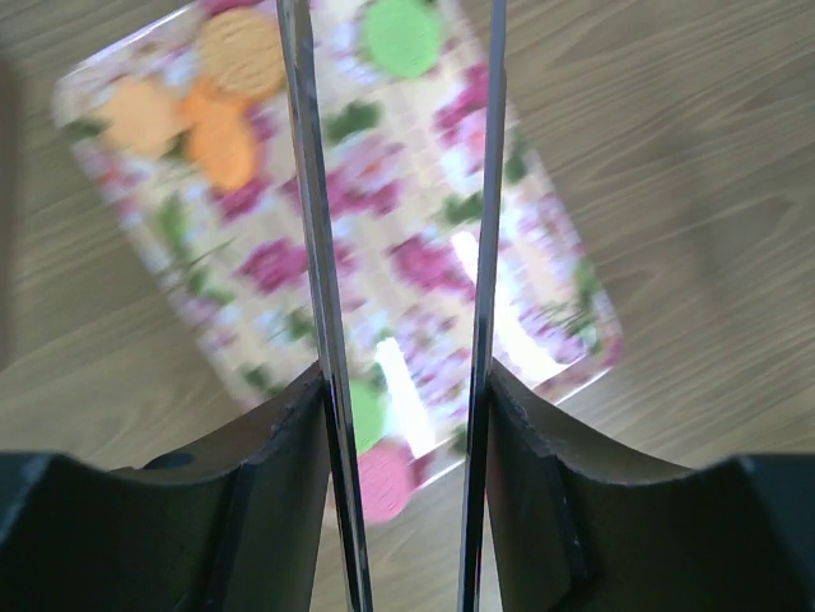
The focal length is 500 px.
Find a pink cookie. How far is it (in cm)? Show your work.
Location: (386, 471)
Opposite edges: (383, 441), (391, 517)
Size in pixels = √((391 − 383)² + (517 − 441)²) = 76 px
Physical size ≈ 4.4 cm
Distance = focal length × physical size / size in pixels = 500 × 4.4 / 76 = 28.9 cm
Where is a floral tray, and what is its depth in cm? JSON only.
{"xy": [224, 251], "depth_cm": 28.6}
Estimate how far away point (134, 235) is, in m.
0.28
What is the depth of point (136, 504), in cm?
4.5
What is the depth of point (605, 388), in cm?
33.1
